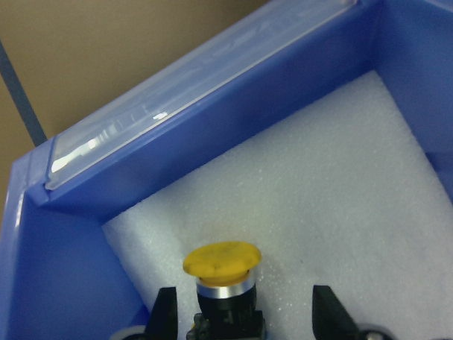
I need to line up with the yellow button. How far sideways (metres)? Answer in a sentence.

For the fingers to line up with the yellow button, the hand should shift 0.010 m to the left.

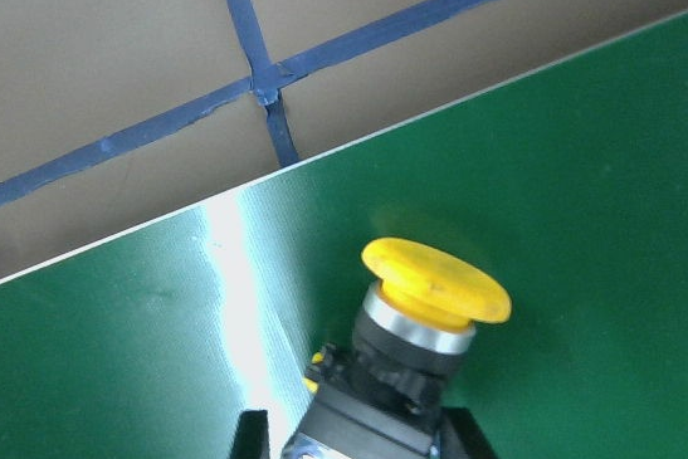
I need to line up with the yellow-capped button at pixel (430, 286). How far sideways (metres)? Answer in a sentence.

For the fingers to line up with the yellow-capped button at pixel (430, 286), the hand should shift 0.019 m to the right.

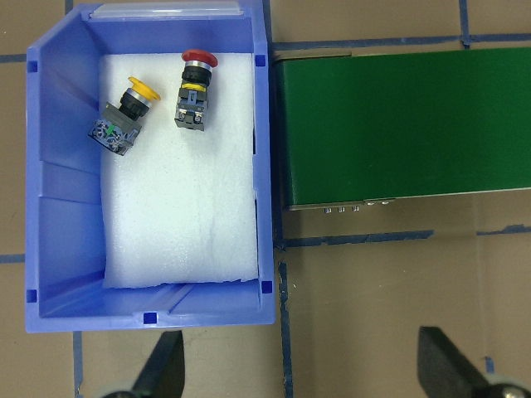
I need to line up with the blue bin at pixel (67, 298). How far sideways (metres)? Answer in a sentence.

For the fingers to line up with the blue bin, the hand should shift 0.190 m to the left.

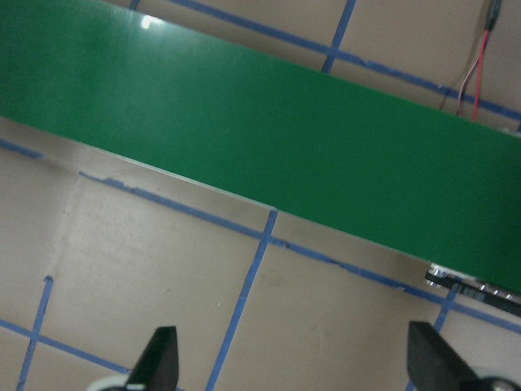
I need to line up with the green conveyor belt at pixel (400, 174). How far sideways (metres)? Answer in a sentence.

For the fingers to line up with the green conveyor belt, the hand should shift 0.125 m to the right.

